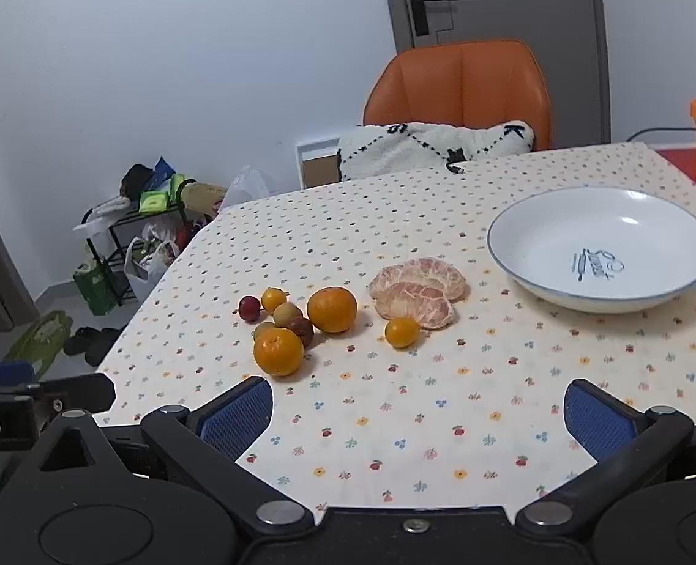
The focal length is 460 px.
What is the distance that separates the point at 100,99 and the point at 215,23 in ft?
2.312

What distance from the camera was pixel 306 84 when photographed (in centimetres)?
178.3

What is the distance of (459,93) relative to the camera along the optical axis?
41.57 inches

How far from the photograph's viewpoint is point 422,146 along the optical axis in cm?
100.5

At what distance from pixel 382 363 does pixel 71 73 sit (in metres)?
2.318

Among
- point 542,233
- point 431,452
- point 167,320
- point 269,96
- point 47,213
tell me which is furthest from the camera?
point 47,213

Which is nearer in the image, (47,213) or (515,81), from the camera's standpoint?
(515,81)

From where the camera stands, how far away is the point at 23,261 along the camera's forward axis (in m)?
2.431

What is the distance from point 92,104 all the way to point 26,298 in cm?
129.4

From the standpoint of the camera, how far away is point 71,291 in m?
2.497

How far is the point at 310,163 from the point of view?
6.103 ft

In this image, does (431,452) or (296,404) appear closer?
(431,452)

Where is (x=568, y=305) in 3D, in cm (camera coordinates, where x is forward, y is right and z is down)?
(31.2, 16.3, 1.8)

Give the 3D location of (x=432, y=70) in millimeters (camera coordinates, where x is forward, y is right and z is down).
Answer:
(1060, 201, -541)

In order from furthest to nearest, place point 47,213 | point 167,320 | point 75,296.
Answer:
point 75,296
point 47,213
point 167,320

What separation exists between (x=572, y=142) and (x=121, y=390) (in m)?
1.945

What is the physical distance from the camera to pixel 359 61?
1.711m

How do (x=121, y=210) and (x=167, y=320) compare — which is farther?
(x=121, y=210)

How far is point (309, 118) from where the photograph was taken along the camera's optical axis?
186.0 centimetres

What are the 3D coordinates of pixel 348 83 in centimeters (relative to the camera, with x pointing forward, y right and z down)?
(176.6, -1.9, -81.8)

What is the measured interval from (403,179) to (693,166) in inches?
17.51

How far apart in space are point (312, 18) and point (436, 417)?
1.784 m

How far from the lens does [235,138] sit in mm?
1931
